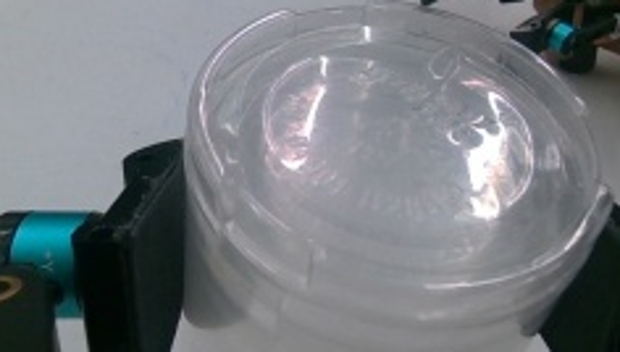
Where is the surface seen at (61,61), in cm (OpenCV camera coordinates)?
(-16.0, -7.3, 36.2)

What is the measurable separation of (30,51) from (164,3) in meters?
0.10

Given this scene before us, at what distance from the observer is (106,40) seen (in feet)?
1.25

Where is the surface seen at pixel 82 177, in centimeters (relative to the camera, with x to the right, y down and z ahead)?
(-12.0, 0.1, 29.9)

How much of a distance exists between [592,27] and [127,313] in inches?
11.69

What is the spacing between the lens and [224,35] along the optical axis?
1.317ft

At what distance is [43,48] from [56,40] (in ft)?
0.04

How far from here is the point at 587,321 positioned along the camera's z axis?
8.6 centimetres

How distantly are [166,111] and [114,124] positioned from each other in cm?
3.2

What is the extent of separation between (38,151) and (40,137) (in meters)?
0.01

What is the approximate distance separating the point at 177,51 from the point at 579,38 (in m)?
0.24

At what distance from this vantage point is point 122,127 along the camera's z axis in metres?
0.33

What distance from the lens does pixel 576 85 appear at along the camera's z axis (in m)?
0.41

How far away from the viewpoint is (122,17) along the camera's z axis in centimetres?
40.2

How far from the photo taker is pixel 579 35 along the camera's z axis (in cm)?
29.6

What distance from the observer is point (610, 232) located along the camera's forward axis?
3.23 inches

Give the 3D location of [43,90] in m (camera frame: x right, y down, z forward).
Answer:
(-0.162, -0.052, 0.341)

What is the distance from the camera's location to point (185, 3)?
42.4 centimetres
